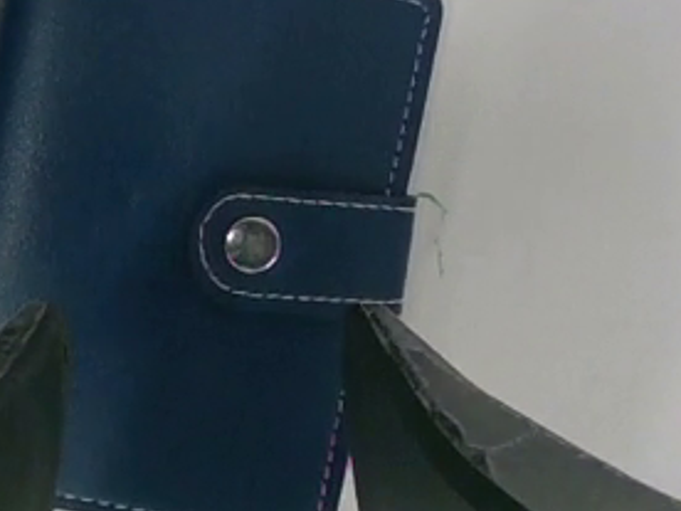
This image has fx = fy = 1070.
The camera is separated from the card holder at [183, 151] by 18 centimeters.
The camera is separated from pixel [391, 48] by 19 centimeters.
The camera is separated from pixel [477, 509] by 8 centimeters.
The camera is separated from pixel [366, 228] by 19 centimeters.
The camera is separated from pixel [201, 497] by 19 centimeters.
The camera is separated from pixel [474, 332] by 21 centimeters.
